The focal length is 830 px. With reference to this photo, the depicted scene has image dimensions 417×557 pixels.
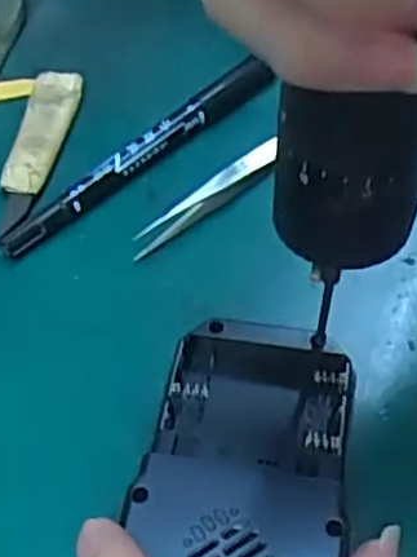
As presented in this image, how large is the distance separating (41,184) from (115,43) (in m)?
0.087

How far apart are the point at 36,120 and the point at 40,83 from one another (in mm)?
20

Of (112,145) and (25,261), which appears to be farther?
(112,145)

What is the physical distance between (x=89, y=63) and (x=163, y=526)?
0.207 m

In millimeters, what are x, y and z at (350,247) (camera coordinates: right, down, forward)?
(32, -7, 191)

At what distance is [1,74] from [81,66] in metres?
0.034

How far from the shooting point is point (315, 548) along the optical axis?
20.3 centimetres

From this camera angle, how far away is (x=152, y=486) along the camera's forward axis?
21.3cm

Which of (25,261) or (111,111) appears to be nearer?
(25,261)

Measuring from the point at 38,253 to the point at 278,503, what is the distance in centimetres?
12.6

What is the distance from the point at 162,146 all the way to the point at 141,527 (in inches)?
5.98

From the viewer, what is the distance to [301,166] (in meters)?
0.178

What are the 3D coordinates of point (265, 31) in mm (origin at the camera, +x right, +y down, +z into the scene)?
(10, -43, 149)

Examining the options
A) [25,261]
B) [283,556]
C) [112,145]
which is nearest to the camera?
[283,556]

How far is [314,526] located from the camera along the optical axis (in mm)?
206

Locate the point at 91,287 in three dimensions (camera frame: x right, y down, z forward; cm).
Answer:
(-4.0, 0.3, 27.9)

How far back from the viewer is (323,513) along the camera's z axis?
0.208 m

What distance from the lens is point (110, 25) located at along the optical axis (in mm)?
362

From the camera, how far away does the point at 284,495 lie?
0.695ft

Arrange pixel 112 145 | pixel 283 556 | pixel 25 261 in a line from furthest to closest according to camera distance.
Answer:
1. pixel 112 145
2. pixel 25 261
3. pixel 283 556

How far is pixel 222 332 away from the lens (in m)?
0.245

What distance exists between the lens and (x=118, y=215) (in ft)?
0.971
